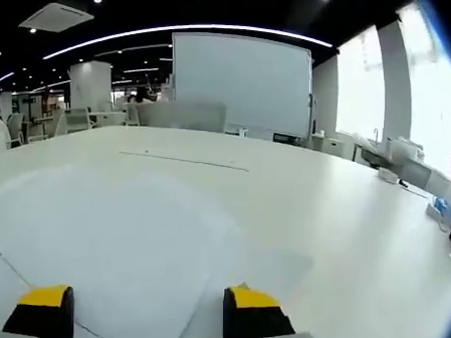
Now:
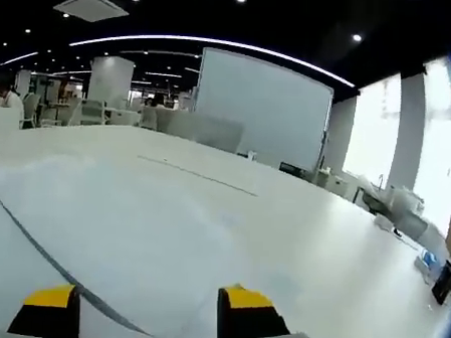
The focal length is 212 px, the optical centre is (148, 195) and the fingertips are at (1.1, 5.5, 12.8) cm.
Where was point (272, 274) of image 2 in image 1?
[277, 251]
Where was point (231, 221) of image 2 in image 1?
[226, 204]
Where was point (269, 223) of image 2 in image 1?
[265, 198]
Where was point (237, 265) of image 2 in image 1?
[237, 250]
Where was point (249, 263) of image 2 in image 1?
[250, 244]
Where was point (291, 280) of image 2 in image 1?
[297, 257]
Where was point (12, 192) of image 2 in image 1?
out of view
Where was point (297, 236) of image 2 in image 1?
[298, 207]
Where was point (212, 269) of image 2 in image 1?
[208, 259]
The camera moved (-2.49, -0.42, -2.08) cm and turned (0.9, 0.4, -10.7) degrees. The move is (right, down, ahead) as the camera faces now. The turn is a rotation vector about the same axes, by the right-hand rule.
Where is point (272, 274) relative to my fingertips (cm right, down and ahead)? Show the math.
Match in image 1: (277, 251)
Lens distortion: too large to triangulate
Depth ≈ 17.9 cm
Right of the camera ≈ 12.7 cm
Down from the camera ≈ 8.1 cm
Offset = (right, down, depth) − fingertips = (12.7, 8.1, 17.9) − (1.1, 5.5, 12.8) = (11.6, 2.6, 5.1) cm
Between the fingers? no
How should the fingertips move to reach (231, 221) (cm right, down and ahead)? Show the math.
Match in image 1: (226, 204)
Lens distortion: too large to triangulate
Depth ≈ 27.5 cm
Right of the camera ≈ 11.5 cm
Down from the camera ≈ 3.7 cm
Offset = (right, down, depth) − fingertips = (11.5, 3.7, 27.5) − (1.1, 5.5, 12.8) = (10.4, -1.8, 14.7) cm
Between the fingers? no
